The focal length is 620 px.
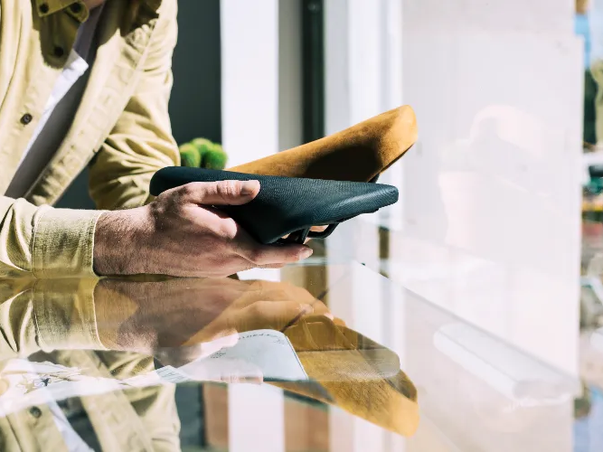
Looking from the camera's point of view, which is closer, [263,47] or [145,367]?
[145,367]

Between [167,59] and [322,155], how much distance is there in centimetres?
54

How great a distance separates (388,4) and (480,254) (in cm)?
116

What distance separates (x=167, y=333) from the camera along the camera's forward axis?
13.4 inches

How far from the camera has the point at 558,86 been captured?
238 cm

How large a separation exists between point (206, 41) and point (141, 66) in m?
1.88

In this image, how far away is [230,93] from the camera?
2703 millimetres

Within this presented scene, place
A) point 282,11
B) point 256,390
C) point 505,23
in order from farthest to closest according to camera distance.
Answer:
point 282,11
point 505,23
point 256,390

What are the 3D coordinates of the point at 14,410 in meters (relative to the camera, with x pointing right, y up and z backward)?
(-0.10, -0.06, -0.22)

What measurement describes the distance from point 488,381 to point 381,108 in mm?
2508

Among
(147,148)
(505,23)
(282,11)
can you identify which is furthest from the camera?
(282,11)

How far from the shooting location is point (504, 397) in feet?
0.74

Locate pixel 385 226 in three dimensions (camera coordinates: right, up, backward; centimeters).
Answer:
(39, 0, -286)

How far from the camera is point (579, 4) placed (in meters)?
2.34

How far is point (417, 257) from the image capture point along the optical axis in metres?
2.75

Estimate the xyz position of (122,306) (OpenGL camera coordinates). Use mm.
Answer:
(-121, -55, -426)

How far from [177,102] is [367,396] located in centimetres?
261

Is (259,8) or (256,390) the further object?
(259,8)

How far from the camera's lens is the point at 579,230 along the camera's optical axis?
2.73m

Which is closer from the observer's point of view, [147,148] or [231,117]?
[147,148]

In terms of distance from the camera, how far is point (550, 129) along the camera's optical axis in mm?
2416

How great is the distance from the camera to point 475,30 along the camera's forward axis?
2428 mm

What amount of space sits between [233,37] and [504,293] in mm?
1669
